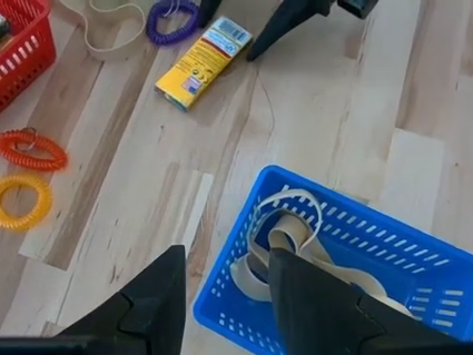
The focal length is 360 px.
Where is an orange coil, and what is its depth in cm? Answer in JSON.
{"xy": [7, 143], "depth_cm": 31.1}
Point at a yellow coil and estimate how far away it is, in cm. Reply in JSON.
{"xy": [22, 223], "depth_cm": 29.5}
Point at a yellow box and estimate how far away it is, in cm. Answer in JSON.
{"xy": [213, 51], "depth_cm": 31.7}
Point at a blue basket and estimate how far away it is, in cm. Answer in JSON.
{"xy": [435, 277], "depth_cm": 24.8}
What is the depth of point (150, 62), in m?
0.334
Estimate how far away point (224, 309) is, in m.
0.261
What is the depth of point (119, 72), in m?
0.333
